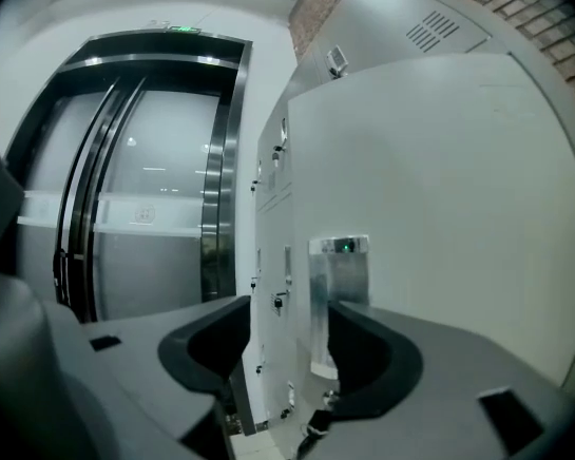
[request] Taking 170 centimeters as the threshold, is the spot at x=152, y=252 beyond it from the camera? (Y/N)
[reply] N.
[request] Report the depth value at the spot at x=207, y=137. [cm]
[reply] 97.2 centimeters.
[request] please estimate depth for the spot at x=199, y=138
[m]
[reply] 0.950 meters.
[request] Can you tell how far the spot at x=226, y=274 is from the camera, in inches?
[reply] 28.3 inches.
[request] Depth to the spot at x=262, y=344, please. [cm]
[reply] 66.5 centimeters.
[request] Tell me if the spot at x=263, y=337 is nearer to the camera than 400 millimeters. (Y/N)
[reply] N.
